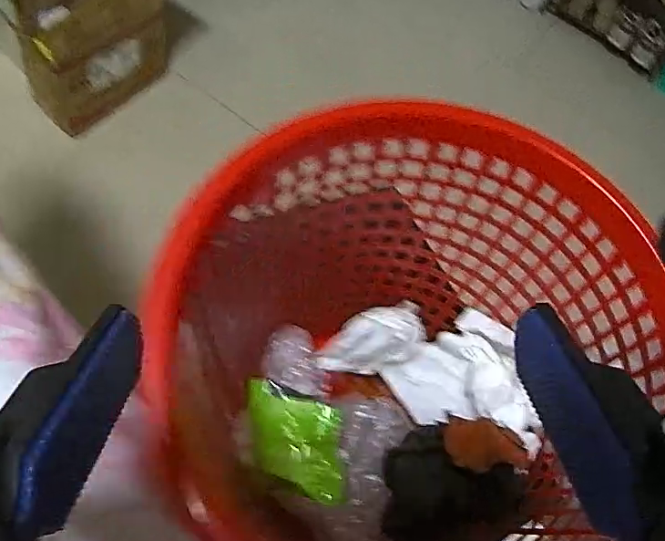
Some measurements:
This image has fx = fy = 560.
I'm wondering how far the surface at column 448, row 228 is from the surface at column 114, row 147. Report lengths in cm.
87.4 centimetres.
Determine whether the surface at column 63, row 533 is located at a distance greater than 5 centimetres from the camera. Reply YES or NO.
YES.
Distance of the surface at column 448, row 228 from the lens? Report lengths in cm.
27.2 centimetres.
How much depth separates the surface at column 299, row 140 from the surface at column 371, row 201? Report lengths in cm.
4.8 centimetres.
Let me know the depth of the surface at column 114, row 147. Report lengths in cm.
98.3 centimetres.
